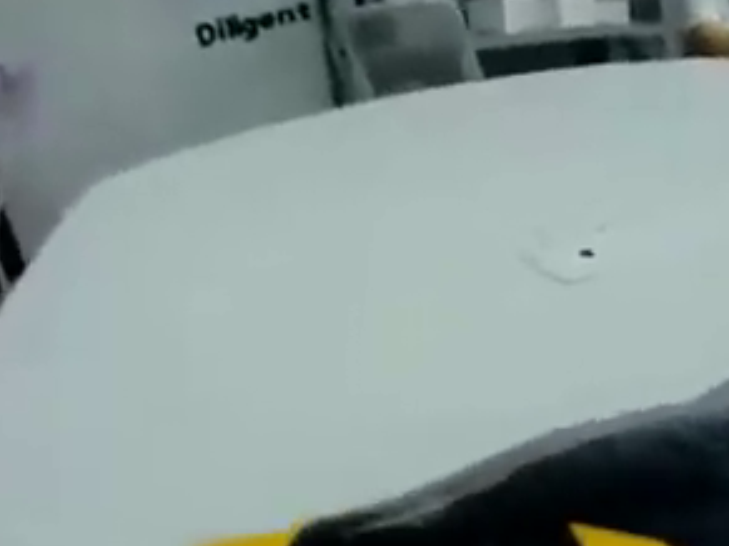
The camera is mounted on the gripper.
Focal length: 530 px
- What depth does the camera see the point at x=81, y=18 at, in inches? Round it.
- Maybe 72 in.
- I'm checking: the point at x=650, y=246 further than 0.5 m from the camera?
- No
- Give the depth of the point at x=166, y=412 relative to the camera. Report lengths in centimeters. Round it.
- I'd estimate 27 cm.
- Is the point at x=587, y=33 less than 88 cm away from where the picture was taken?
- No
